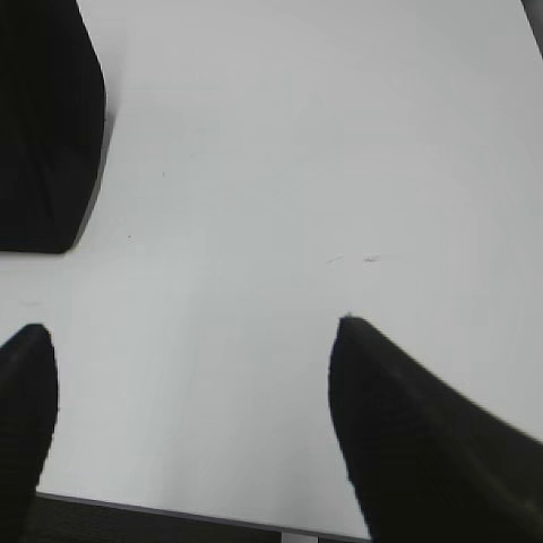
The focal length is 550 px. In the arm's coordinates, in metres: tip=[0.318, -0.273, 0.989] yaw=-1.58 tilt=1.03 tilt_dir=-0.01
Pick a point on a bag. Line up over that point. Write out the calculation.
Bag: at (8, 136)
Going straight down, the gripper lands at: (188, 527)
Gap right in the picture ~ -0.102 m
Gap up in the picture ~ 0.185 m
Picture right, in the arm's axes = (cos(yaw), sin(yaw)) = (cos(-1.58), sin(-1.58)) = (-0.009, -1.000)
Picture up, in the arm's axes = (-sin(yaw), cos(yaw)) = (1.000, -0.009)
Move = gap right * picture right + gap up * picture up = -0.102 * (-0.009, -1.000) + 0.185 * (1.000, -0.009) = (0.186, 0.100) m
New position = tip + move = (0.318, -0.273) + (0.186, 0.100) = (0.504, -0.173) m
Distance to move = sqrt(0.186**2 + 0.100**2) = 0.211 m
Lined up to begin with (within 0.02 m)? 0.211 >= 0.02, so no
